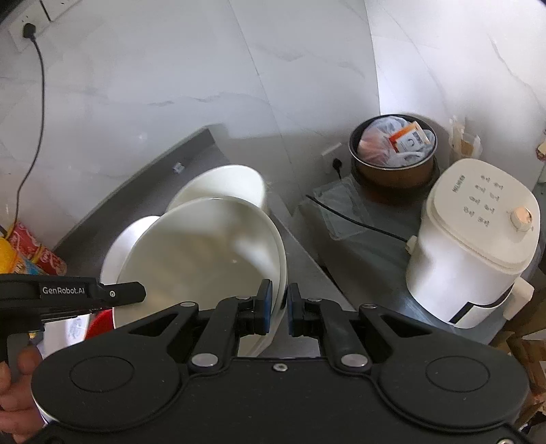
larger camera distance the spot at pixel (130, 147) or the spot at pixel (305, 157): the spot at pixel (305, 157)
larger camera distance the spot at pixel (461, 72) or the spot at pixel (337, 42): the spot at pixel (337, 42)
the spot at pixel (461, 72) → the spot at pixel (353, 248) length: 52.2 centimeters
direct distance the spot at pixel (396, 24)–the spot at pixel (337, 42): 18.2 centimeters
the spot at pixel (260, 147) depth (from camera): 65.2 centimeters
the spot at pixel (353, 248) depth: 57.6 centimeters
the spot at pixel (396, 24) depth from viewpoint: 46.1 centimeters
